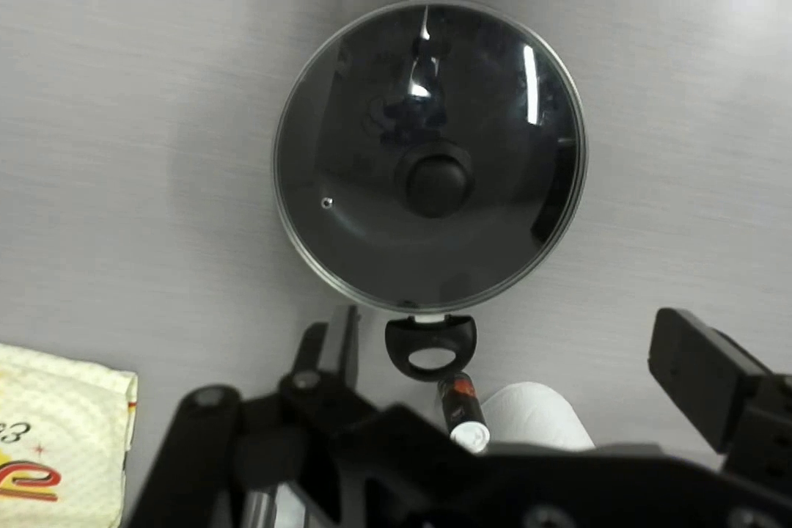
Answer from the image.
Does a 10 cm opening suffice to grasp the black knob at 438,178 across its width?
yep
